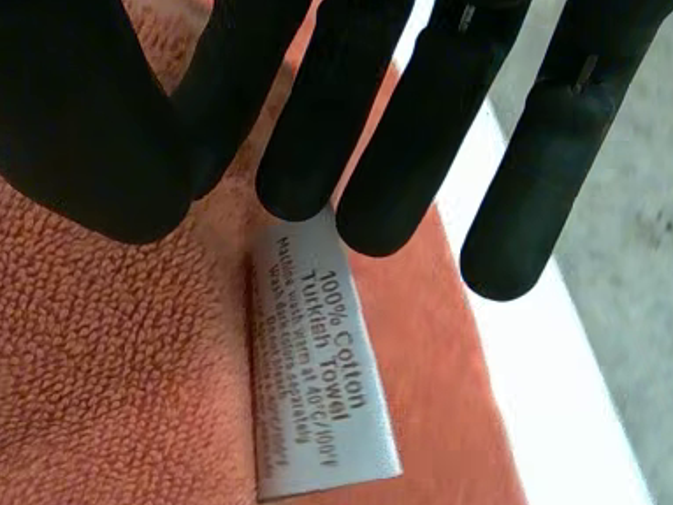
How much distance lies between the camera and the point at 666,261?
1.570 feet

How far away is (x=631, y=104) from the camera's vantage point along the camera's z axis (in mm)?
494

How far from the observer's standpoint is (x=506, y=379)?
375 mm

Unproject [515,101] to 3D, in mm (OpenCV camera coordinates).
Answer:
(136, -115, 544)

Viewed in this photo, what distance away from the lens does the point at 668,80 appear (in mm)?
481

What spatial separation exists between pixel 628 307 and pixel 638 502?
12.9cm

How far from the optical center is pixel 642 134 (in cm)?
49.0

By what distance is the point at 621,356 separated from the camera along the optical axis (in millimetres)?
494

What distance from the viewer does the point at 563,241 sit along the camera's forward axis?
20.48 inches

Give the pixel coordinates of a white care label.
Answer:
(320,380)

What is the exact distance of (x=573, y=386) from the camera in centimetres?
44.7

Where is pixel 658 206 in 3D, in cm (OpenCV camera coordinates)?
(21.6, -3.0, 48.3)

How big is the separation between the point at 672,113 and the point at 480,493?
0.315m
